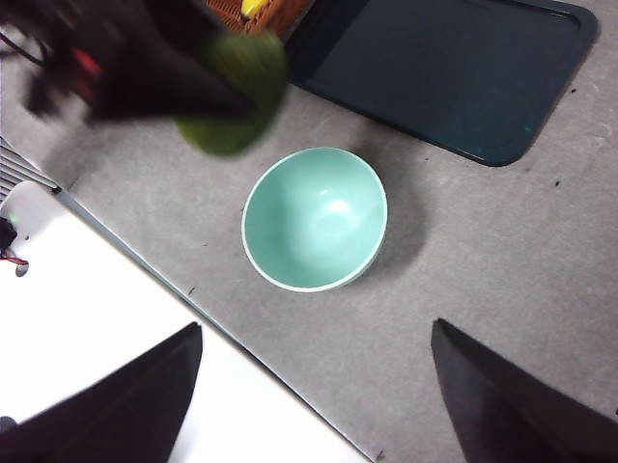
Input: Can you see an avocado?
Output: yep
